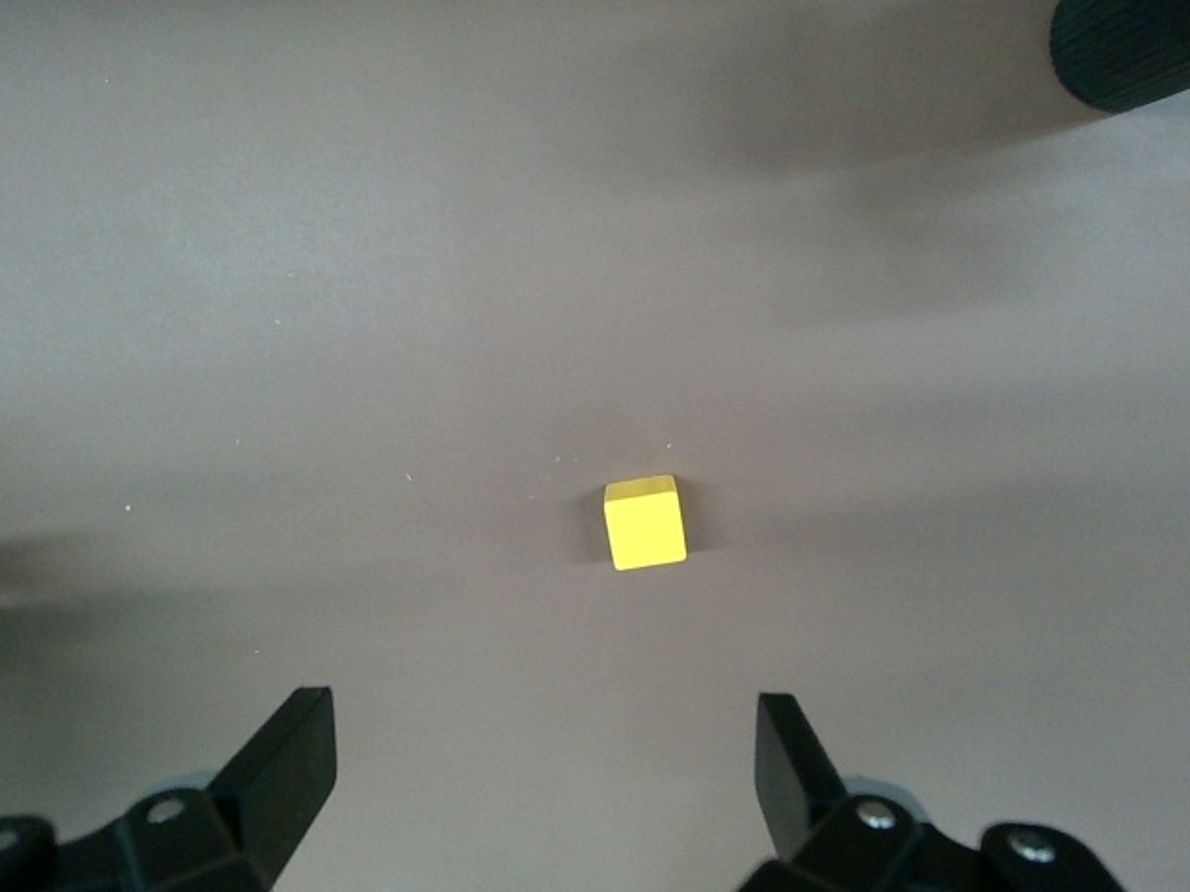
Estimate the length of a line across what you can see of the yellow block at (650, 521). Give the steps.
True size: about 5.0 cm
Endpoints: (607, 528), (682, 517)
Apparent size = sqrt((682 - 607)^2 + (528 - 517)^2) = 76 px
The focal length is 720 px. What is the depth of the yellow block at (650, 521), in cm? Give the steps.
Depth = focal length * true size / apparent size = 720 * 5.0 / 76 = 47.4 cm
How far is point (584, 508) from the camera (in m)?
0.526
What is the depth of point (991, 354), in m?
0.490
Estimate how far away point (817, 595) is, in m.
0.532
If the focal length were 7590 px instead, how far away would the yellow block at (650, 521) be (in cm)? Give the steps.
Depth = focal length * true size / apparent size = 7590 * 5.0 / 76 = 499.3 cm
